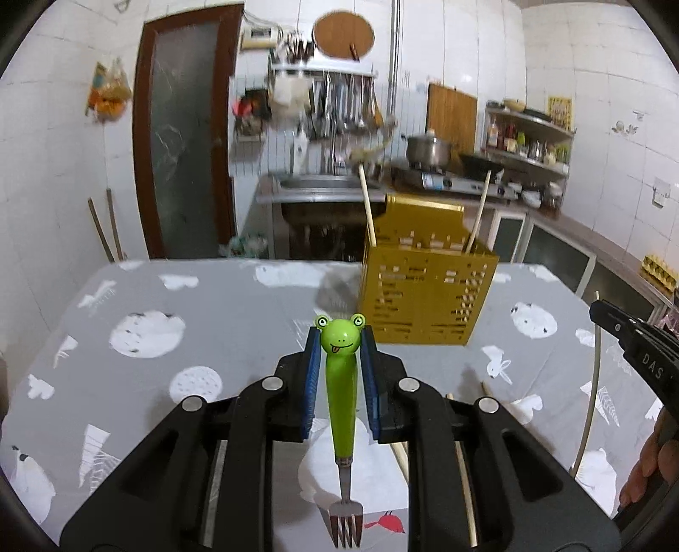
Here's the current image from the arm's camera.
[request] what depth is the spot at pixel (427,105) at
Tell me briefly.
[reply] About 1.389 meters.
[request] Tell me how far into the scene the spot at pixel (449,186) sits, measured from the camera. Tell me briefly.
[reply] Looks like 1.140 meters.
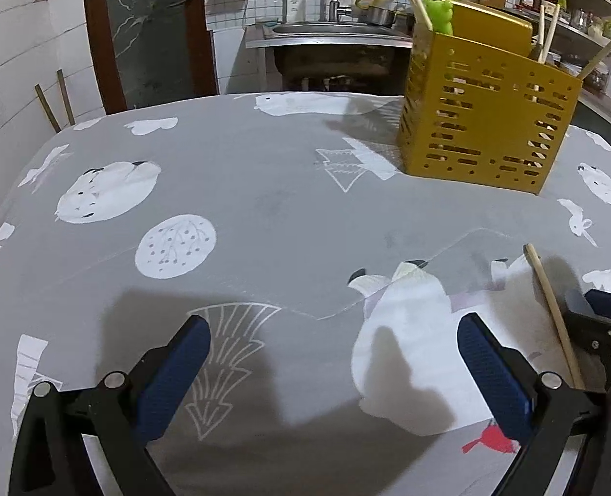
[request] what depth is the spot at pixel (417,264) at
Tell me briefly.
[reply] About 0.181 meters.
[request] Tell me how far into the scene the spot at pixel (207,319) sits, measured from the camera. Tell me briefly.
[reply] Looks like 0.158 meters.
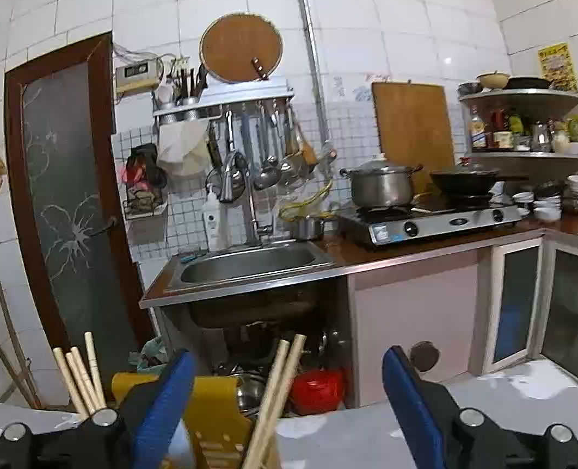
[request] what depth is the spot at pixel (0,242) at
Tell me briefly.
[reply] About 1.255 meters.
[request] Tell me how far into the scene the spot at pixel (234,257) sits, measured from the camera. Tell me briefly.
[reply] Looks like 1.244 meters.
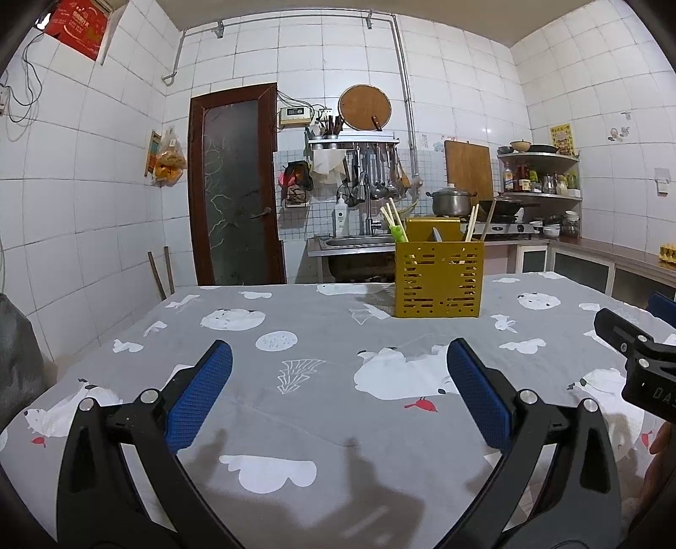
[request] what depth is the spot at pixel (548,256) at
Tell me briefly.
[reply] About 1.286 meters.
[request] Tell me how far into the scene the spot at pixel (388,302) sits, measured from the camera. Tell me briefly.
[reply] Looks like 0.489 meters.
